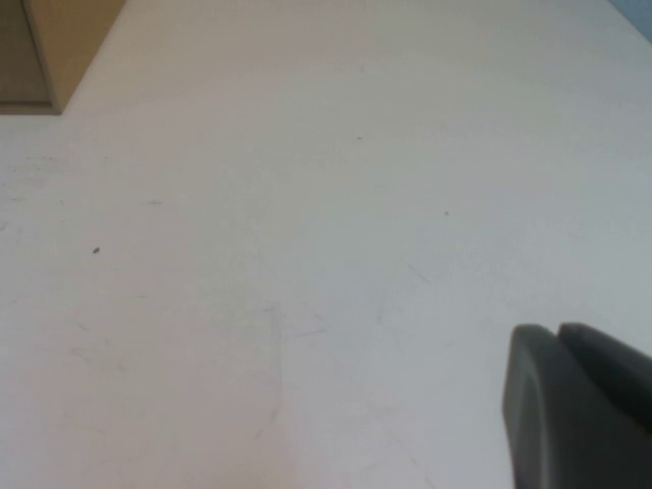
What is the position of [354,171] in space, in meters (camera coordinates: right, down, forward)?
(0.023, -0.050, 0.385)

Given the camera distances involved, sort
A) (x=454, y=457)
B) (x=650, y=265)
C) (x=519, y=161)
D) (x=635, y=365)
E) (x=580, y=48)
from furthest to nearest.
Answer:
(x=580, y=48)
(x=519, y=161)
(x=650, y=265)
(x=454, y=457)
(x=635, y=365)

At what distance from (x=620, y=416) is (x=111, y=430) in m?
0.21

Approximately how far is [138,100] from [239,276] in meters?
0.20

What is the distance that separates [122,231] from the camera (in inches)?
13.39

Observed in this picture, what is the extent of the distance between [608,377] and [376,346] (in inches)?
7.57

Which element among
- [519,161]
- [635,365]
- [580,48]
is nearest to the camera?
[635,365]

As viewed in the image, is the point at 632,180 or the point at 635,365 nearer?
the point at 635,365

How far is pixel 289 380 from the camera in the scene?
26.8 centimetres

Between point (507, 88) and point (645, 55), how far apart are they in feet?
0.47

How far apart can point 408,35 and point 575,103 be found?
16.0 centimetres

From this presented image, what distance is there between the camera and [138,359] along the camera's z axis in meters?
0.28

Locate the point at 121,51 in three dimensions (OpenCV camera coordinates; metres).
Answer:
(-0.160, -0.163, 0.505)

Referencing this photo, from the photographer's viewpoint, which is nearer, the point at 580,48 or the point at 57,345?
the point at 57,345

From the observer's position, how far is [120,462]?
0.24m

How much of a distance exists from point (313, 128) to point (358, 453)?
244mm

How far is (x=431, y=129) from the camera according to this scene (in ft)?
1.39

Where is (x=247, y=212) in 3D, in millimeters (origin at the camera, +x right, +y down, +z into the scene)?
(-41, -23, 354)

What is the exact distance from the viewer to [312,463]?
0.789 ft

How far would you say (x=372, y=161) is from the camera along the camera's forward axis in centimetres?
39.4

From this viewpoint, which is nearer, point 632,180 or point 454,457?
point 454,457

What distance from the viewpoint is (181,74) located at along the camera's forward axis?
0.48 metres

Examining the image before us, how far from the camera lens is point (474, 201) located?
0.36 meters
